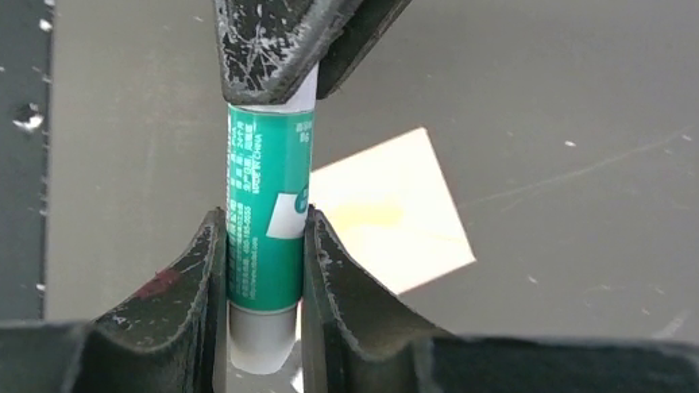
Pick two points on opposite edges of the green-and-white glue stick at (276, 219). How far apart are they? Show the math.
Actual span ≈ 1.8 cm
Endpoints: (228, 216), (304, 222)
Span in pixels = √((304 - 228)² + (222 - 216)²) = 76 px
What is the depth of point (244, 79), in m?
0.102
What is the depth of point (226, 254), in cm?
12.5
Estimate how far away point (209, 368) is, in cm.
9.6
